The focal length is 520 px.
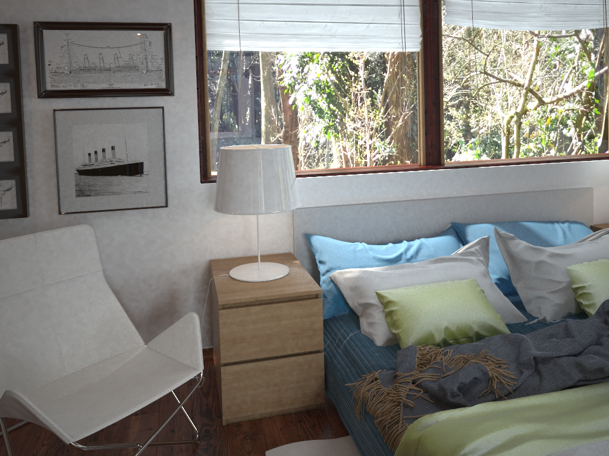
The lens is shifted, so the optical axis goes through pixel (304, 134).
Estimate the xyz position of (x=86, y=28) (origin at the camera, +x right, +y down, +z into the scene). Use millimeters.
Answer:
(-1032, -502, 2456)

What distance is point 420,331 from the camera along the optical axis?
6.61 ft

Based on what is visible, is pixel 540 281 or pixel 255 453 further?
pixel 540 281

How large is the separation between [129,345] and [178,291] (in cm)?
53

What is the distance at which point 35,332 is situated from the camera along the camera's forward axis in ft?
6.44

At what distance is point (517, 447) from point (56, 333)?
5.45 feet

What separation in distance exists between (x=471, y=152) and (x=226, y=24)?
164 cm

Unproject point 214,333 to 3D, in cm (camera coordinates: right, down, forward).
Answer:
(-43, 95, 247)

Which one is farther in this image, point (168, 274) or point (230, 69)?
point (230, 69)

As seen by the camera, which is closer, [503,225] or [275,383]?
[275,383]

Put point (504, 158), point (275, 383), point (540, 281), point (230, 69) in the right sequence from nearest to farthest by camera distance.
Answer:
point (275, 383) → point (540, 281) → point (230, 69) → point (504, 158)

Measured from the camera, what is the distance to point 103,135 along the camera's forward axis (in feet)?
8.18

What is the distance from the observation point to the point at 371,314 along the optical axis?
7.28 feet

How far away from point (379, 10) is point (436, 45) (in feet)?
1.36

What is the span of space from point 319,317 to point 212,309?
71 cm

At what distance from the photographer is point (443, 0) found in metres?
3.08

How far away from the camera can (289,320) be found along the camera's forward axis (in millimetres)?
2125

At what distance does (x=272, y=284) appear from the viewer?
224 centimetres

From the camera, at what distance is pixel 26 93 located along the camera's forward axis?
2.45 metres

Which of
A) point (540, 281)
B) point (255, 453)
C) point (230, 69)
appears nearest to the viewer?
point (255, 453)

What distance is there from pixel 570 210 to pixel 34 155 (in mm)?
2985

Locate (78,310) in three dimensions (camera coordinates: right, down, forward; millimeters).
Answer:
(-919, 719, 2107)

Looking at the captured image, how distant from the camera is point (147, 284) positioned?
2.60 metres
